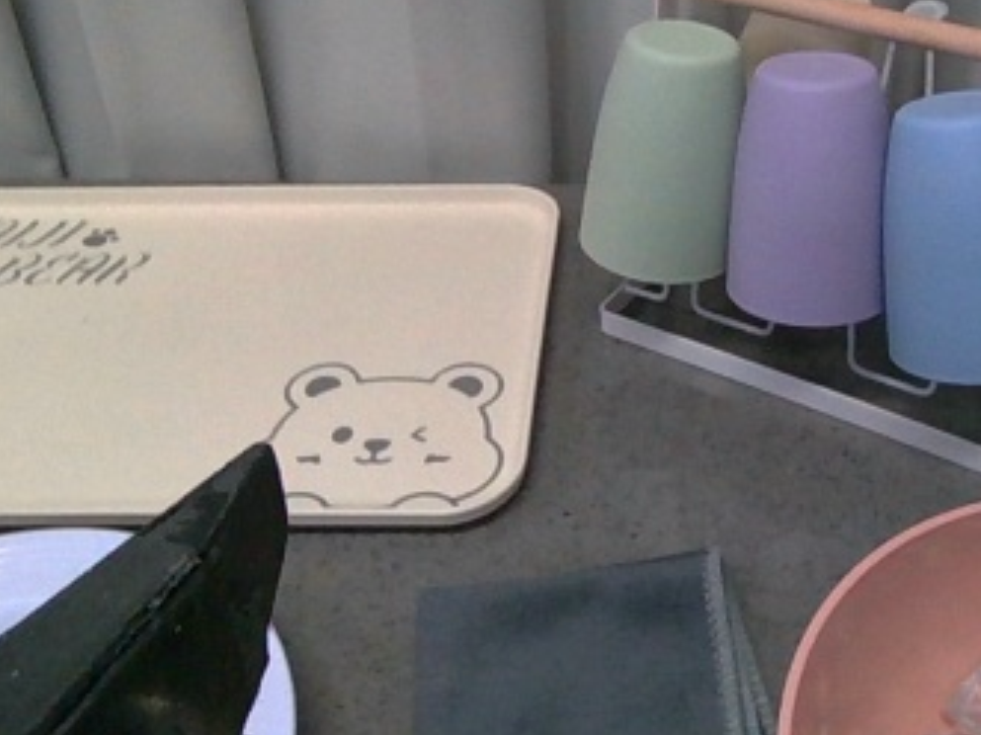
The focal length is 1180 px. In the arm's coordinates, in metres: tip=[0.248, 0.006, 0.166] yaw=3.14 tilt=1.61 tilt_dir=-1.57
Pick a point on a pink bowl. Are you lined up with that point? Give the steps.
Pink bowl: at (949, 597)
Spot straight below the gripper: below the picture
Gap right in the picture: about 0.079 m
Gap up in the picture: about 0.194 m
Picture right, in the arm's axes = (cos(yaw), sin(yaw)) = (cos(3.14), sin(3.14)) = (-1.000, 0.002)
Picture up, in the arm's axes = (-sin(yaw), cos(yaw)) = (-0.002, -1.000)
Move = gap right * picture right + gap up * picture up = 0.079 * (-1.000, 0.002) + 0.194 * (-0.002, -1.000) = (-0.079, -0.194) m
New position = tip + move = (0.248, 0.006) + (-0.079, -0.194) = (0.169, -0.188) m
Length of the move = sqrt((-0.079)^2 + (-0.194)^2) = 0.209 m
Lined up (within 0.02 m)? 0.209 >= 0.02, so no
